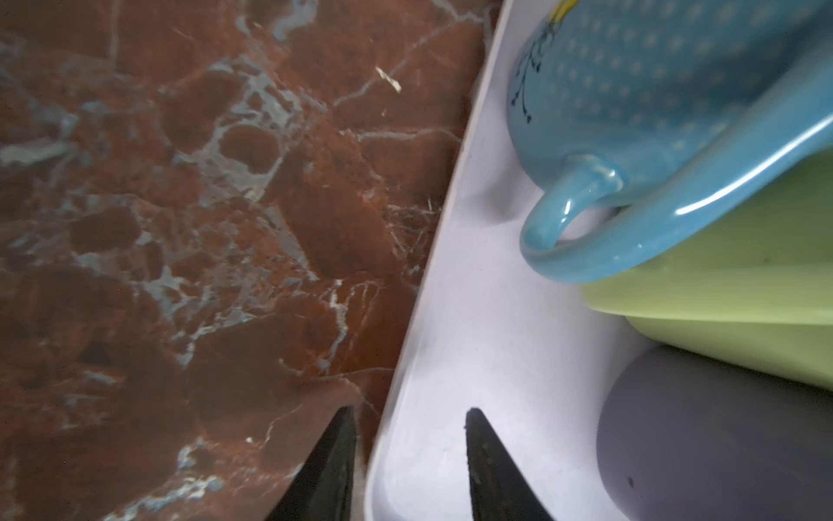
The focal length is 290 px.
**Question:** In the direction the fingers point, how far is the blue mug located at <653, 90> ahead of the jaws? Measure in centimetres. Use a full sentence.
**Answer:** The gripper's remaining advance to be level with the blue mug located at <653, 90> is 2.5 centimetres.

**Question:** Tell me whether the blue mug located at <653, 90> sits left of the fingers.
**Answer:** no

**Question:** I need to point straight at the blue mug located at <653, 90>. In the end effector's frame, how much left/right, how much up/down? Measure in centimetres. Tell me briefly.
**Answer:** You'd move 6.4 centimetres to the right and 9.0 centimetres up.

